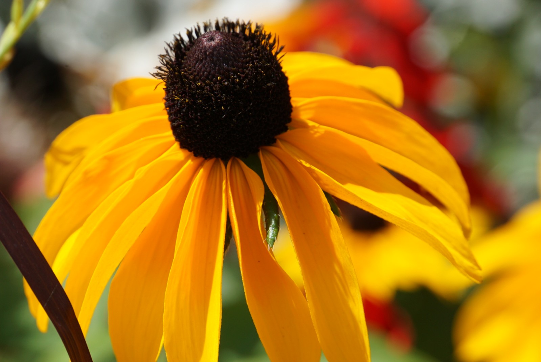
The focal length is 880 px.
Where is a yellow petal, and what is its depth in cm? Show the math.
Pixel: (376, 191)
Edge pixels: (290, 131), (480, 274)
Span in pixels = sqrt((480 - 290)^2 + (274 - 131)^2) = 238 px
Physical span ≈ 3.3 cm
Distance = focal length * physical span / span in pixels = 880 * 3.3 / 238 = 12.2 cm
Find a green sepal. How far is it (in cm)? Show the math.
Pixel: (267, 202)
Edge pixels: (254, 153), (273, 245)
Span in pixels = sqrt((273 - 254)^2 + (245 - 153)^2) = 94 px
Physical span ≈ 1.3 cm
Distance = focal length * physical span / span in pixels = 880 * 1.3 / 94 = 12.2 cm
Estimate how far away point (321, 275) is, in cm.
11.4
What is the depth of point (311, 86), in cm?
14.0
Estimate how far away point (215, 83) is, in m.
0.125
